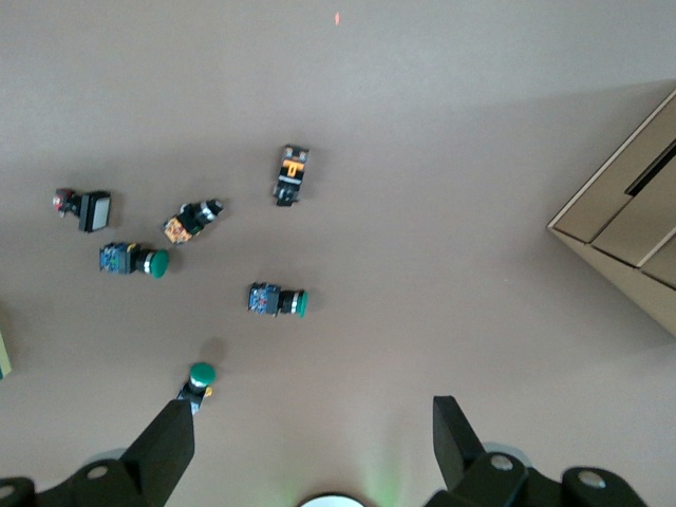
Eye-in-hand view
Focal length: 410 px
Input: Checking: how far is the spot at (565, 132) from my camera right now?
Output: 52.6cm from the camera.
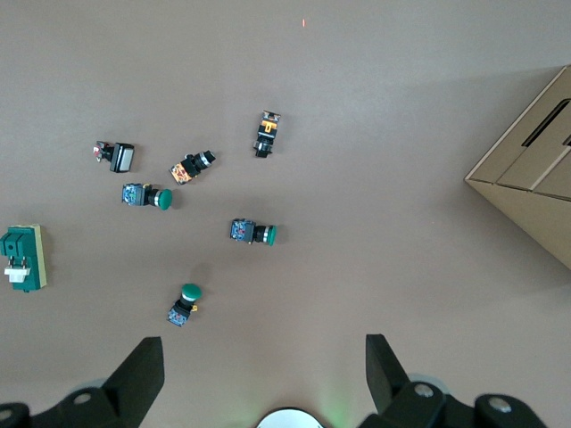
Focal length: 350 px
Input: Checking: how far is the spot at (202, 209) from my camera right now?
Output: 63.2cm from the camera.
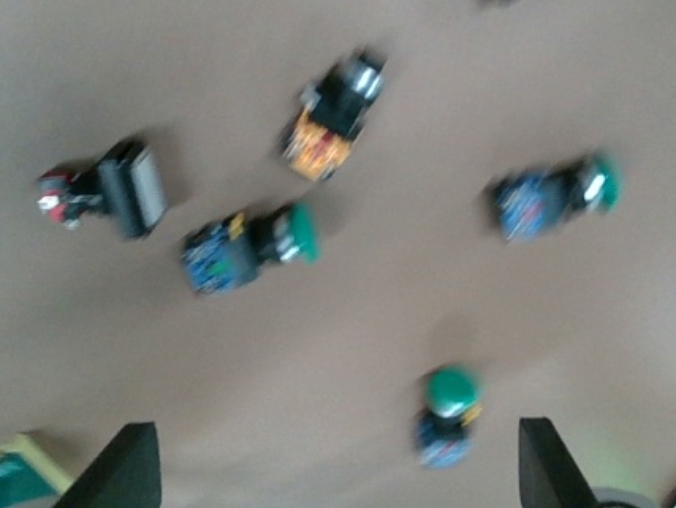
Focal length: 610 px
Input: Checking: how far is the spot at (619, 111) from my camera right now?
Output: 38.9cm from the camera.
